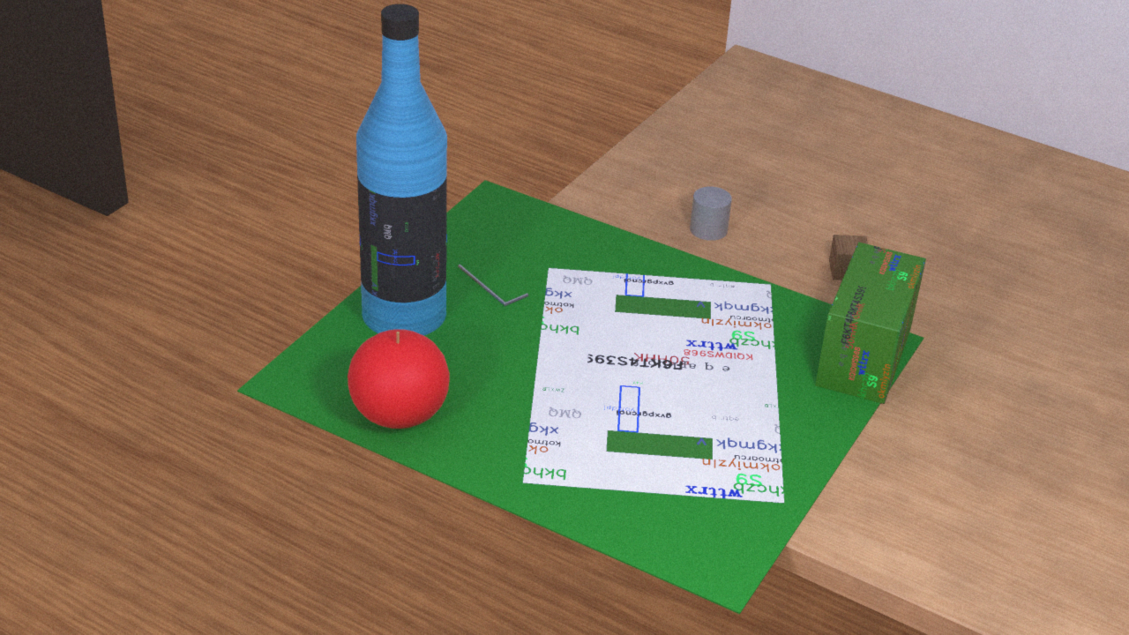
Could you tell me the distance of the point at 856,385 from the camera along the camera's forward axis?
1437 millimetres

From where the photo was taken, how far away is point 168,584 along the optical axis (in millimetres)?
2109

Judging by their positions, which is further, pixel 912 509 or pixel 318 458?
pixel 318 458

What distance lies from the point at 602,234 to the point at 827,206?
0.239m

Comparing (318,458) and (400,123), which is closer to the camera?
(400,123)

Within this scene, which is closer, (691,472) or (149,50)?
(691,472)

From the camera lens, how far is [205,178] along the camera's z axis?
112.30 inches

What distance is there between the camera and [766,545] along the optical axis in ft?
4.248

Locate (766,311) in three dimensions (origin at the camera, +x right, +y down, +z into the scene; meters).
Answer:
(0.186, -0.005, 1.535)

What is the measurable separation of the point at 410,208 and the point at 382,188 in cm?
3.0

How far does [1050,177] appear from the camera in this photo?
1.748 metres

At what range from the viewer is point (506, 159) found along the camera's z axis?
2947mm

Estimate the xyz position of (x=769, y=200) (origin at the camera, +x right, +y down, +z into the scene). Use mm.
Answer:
(208, -119, 1688)

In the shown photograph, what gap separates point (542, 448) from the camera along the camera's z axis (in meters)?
1.372

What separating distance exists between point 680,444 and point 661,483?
0.051m

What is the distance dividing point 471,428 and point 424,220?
0.591 ft

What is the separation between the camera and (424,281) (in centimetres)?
144.8
